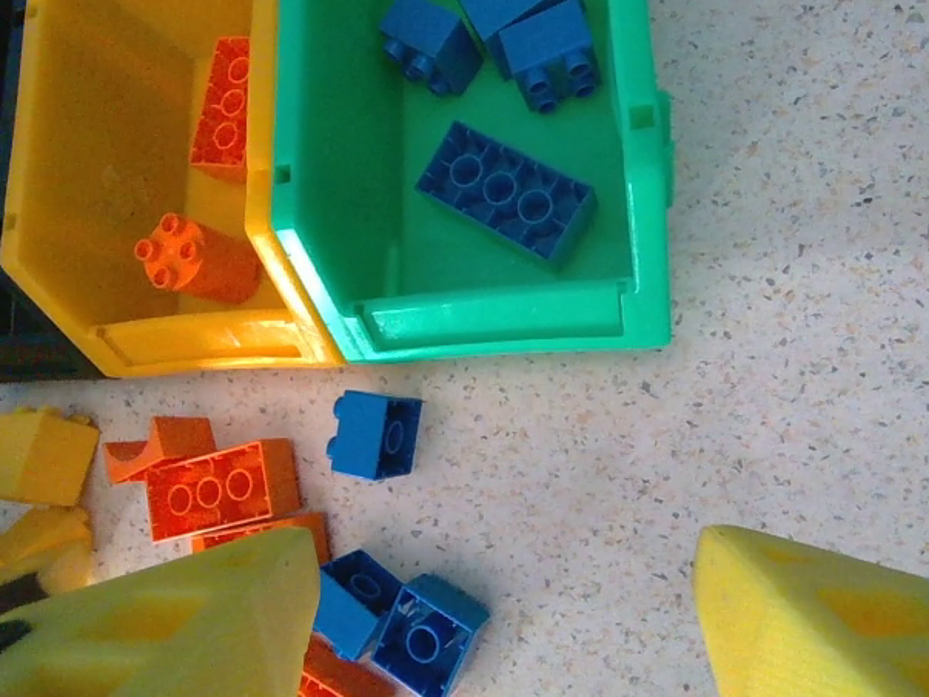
How far do the fingertips need to slide left or right to match up with the yellow container at x=93, y=111, in cm?
Answer: 17.5 cm to the left.
In camera terms, does the TCP go up or down to point at the yellow container at x=93, y=111?
Answer: Up.
How far do I need to slide sideways to line up with the green container at x=509, y=327, in cm?
Answer: 0.3 cm to the right.
How far away along the pointing direction is the yellow container at x=93, y=111 from the gripper fingertips, in cm?
Answer: About 20.3 cm.
What's the approach distance from the fingertips to the green container at x=509, y=327, in cm?
Answer: About 11.8 cm.
